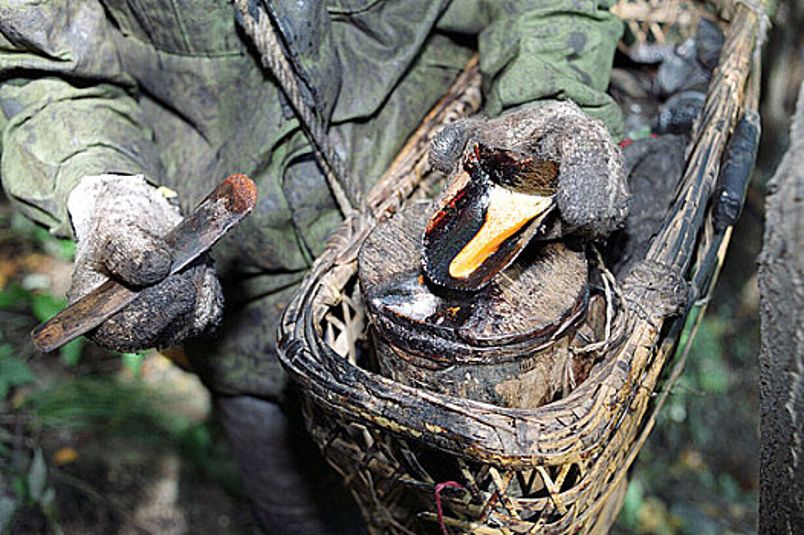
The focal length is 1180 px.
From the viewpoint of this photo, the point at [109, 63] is 97 cm away.
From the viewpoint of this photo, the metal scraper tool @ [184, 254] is 80 cm away.
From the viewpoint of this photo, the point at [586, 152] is 73 cm away.
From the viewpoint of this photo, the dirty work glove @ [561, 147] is 74 cm away.
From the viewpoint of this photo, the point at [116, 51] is 98 cm away.
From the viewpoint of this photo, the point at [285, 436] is 112 cm away.
